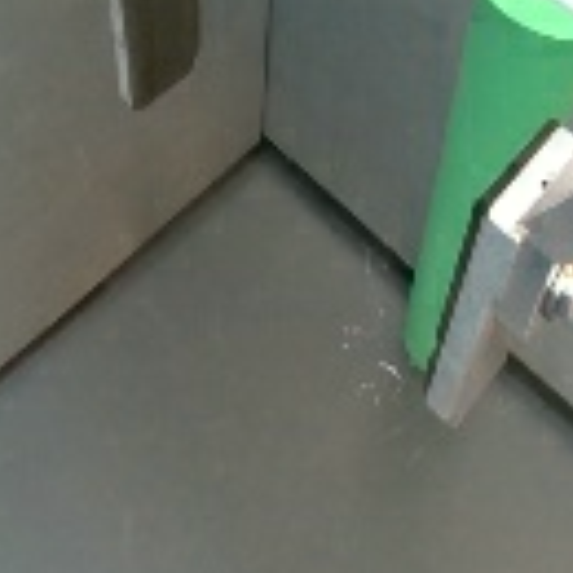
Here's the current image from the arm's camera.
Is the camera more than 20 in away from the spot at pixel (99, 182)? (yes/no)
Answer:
no
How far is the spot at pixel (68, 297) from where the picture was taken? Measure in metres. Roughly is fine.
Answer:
0.35 m
